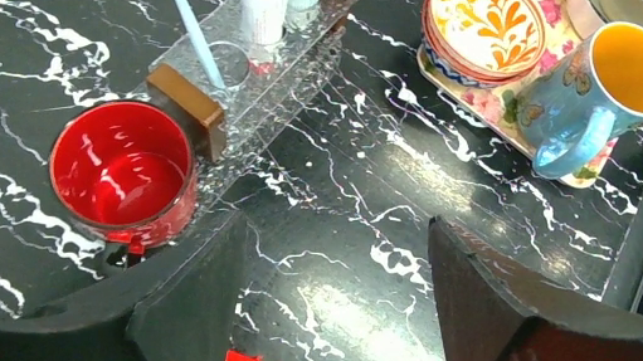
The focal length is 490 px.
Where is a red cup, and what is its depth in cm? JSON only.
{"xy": [122, 157], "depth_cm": 37.9}
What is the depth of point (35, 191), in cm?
37.9
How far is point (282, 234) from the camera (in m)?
0.41
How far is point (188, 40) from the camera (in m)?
0.37
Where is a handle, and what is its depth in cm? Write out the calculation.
Pixel: (554, 162)
Opposite edges: (536, 172), (614, 120)
Size in the image = √((614 - 536)² + (172 - 120)²) = 94 px
Actual size ≈ 8.0 cm
Depth = focal length · actual size / size in the image = 490 · 8.0 / 94 = 41.7 cm
